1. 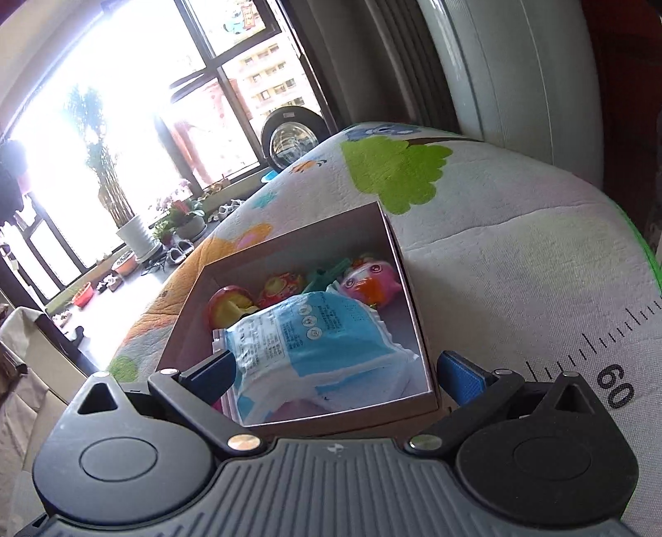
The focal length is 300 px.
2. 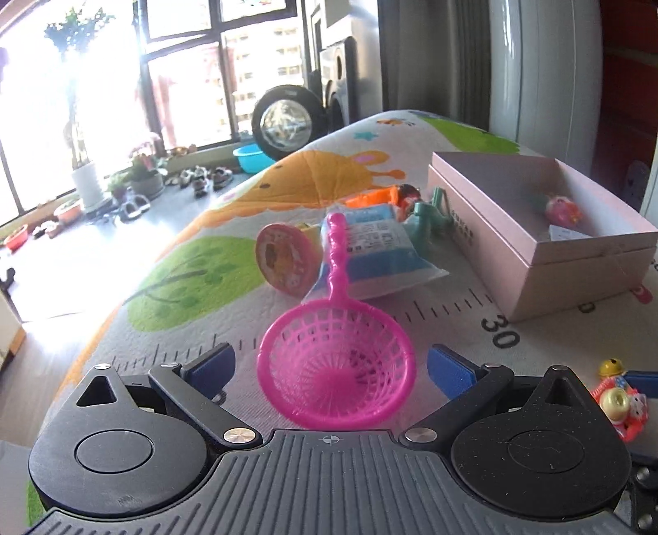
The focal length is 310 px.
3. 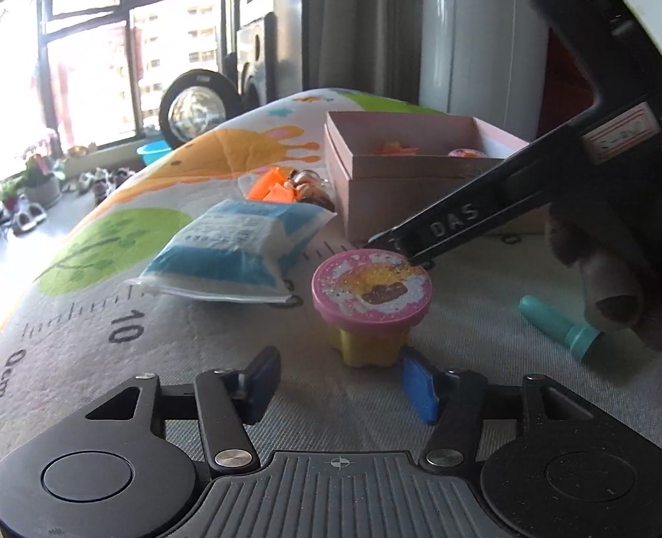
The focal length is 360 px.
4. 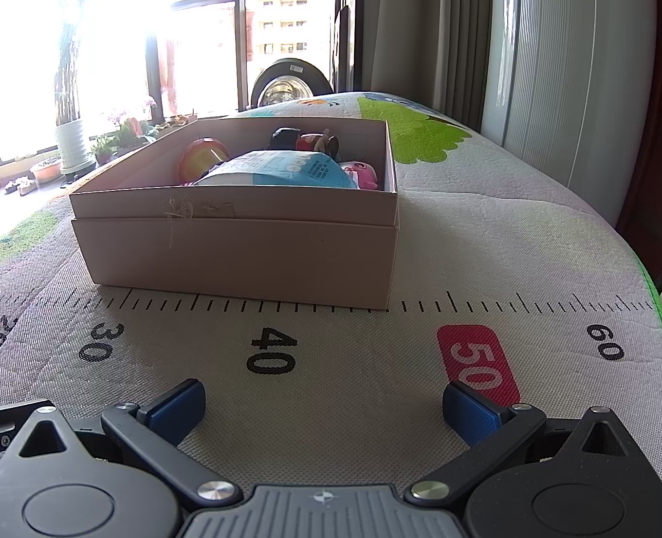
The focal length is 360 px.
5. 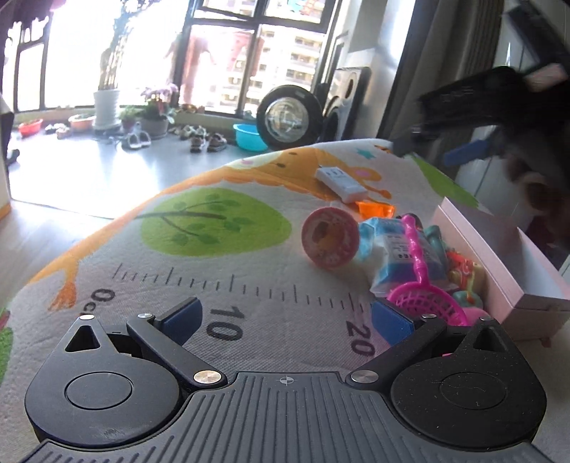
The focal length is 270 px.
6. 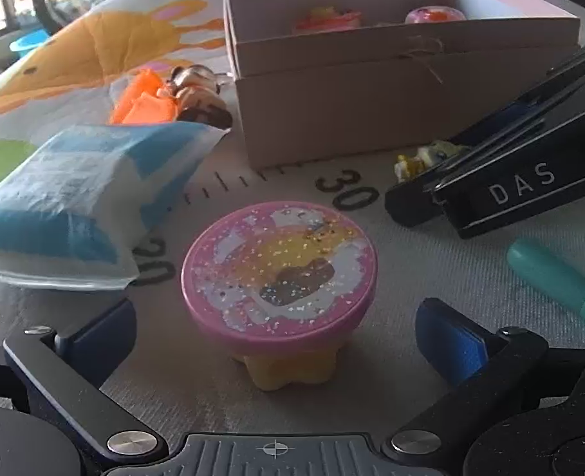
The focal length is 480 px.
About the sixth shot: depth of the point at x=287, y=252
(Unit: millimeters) 133
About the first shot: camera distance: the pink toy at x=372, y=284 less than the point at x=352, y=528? nope
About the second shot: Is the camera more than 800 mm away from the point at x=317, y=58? yep
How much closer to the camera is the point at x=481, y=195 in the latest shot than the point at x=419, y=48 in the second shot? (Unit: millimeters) 565
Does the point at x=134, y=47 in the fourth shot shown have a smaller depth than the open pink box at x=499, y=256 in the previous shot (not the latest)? nope
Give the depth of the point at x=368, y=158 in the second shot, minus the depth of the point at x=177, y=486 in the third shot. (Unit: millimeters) 416
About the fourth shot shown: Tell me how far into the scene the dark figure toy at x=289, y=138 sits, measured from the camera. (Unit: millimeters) 304
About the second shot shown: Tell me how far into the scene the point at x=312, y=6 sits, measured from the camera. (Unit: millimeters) 1542
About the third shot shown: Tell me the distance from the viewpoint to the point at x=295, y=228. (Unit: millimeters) 228
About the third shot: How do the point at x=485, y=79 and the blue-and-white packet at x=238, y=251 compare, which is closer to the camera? blue-and-white packet at x=238, y=251
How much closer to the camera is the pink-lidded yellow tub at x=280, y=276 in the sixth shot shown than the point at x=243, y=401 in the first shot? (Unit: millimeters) 38
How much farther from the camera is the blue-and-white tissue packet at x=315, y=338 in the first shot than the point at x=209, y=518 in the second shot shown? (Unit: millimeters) 144
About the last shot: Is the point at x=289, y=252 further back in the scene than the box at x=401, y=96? nope
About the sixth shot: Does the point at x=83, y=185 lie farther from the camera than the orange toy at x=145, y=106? nope
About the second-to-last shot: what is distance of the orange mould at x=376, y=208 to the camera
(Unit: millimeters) 335
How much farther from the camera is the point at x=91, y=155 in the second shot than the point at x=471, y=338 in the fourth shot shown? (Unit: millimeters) 1714
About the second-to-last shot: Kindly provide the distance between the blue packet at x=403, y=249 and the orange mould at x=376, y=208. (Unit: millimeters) 118
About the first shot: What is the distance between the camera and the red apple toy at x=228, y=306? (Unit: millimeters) 272
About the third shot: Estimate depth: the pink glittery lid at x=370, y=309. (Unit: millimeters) 137
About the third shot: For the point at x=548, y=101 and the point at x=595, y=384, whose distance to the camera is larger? point at x=548, y=101
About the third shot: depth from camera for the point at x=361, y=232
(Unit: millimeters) 272
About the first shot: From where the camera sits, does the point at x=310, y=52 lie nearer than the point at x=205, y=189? yep
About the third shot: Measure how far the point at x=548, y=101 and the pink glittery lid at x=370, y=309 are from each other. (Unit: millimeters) 1067
